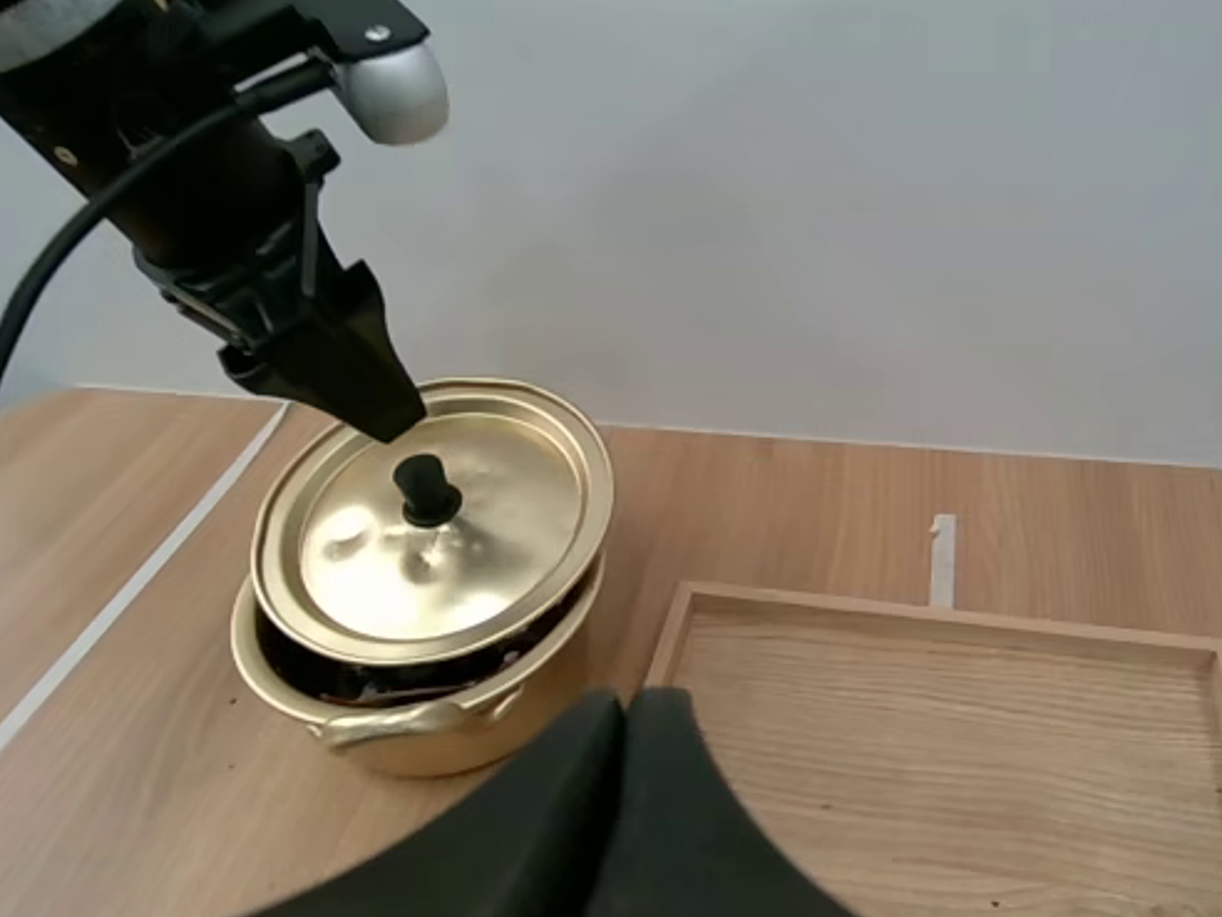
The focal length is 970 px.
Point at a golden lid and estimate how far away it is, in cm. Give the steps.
Location: (411, 550)
Edge pixels: (261, 606), (603, 445)
Size in pixels = sqrt((603 - 261)^2 + (606 - 445)^2) = 378 px
Physical size ≈ 16.8 cm
Depth = focal length * physical size / size in pixels = 970 * 16.8 / 378 = 43.1 cm
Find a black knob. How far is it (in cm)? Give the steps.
Location: (430, 500)
Edge pixels: (409, 458), (441, 522)
Size in pixels = sqrt((441 - 409)^2 + (522 - 458)^2) = 72 px
Physical size ≈ 3.3 cm
Depth = focal length * physical size / size in pixels = 970 * 3.3 / 72 = 44.5 cm
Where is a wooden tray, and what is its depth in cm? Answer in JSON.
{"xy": [1027, 796], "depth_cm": 40.2}
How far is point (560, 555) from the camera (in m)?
0.443
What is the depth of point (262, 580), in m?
0.436
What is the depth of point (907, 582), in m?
0.510
